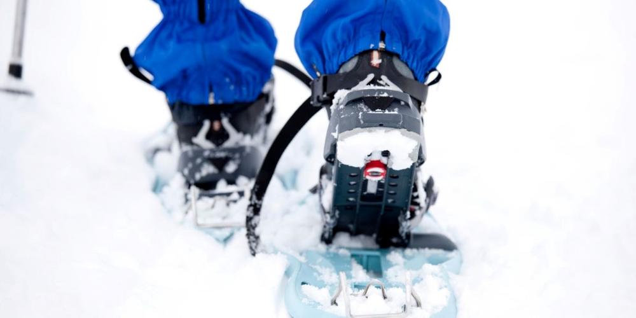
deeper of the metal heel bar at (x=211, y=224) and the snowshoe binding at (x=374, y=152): The metal heel bar.
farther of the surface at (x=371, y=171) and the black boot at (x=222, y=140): The black boot at (x=222, y=140).
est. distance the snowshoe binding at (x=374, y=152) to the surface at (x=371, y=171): 2.3 centimetres.
